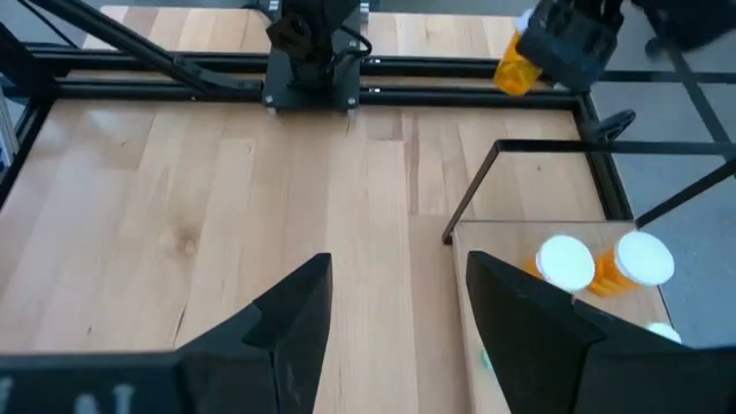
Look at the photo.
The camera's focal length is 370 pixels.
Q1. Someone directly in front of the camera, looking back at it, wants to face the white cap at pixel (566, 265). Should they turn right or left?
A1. left

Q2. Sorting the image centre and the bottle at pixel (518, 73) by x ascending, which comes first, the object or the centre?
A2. the centre

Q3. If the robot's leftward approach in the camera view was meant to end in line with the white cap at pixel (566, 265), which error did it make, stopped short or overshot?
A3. overshot

